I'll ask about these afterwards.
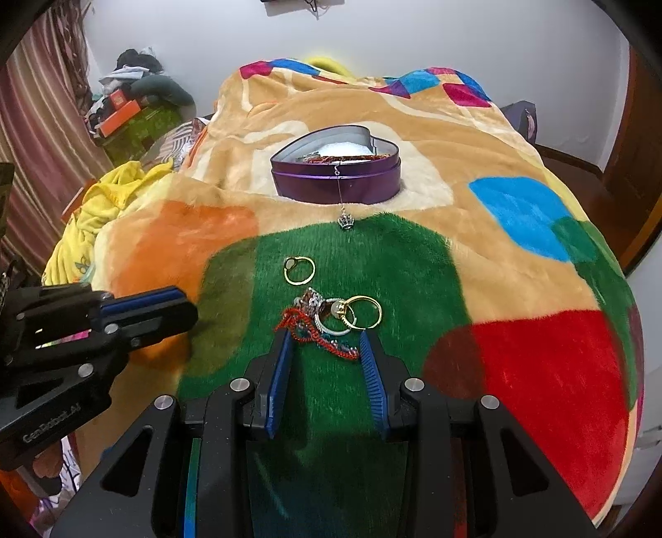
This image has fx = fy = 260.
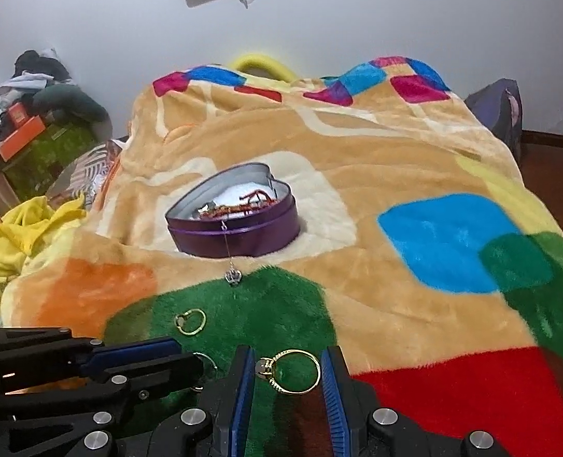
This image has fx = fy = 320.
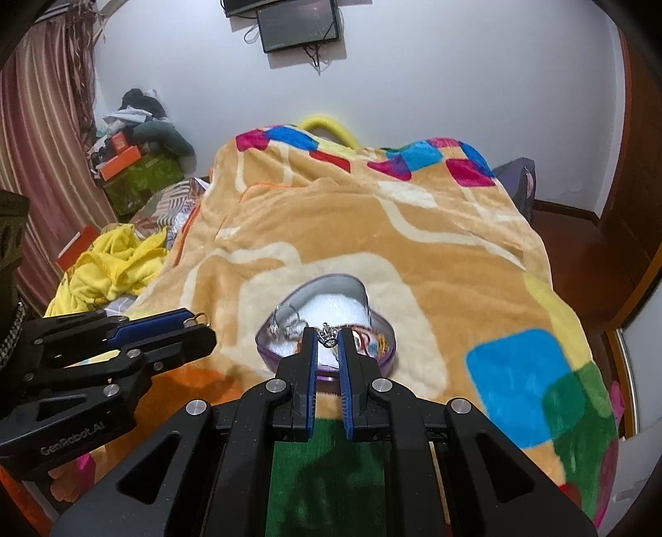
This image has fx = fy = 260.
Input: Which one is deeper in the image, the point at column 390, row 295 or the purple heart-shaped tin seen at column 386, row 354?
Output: the point at column 390, row 295
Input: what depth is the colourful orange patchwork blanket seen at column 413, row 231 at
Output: 27.6 centimetres
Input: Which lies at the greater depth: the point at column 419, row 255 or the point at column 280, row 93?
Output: the point at column 280, row 93
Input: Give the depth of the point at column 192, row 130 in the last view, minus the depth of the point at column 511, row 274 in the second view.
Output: 118.8 centimetres
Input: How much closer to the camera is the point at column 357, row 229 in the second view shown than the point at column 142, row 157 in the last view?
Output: 94.6 centimetres
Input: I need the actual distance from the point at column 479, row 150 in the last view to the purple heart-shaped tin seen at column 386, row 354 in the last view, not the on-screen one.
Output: 147.3 centimetres
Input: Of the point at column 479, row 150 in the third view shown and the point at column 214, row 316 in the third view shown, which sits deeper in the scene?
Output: the point at column 479, row 150 in the third view shown
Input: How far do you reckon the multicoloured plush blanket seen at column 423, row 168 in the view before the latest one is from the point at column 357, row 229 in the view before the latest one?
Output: 10.2 centimetres
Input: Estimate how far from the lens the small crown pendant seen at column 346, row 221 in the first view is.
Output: 16.2 centimetres
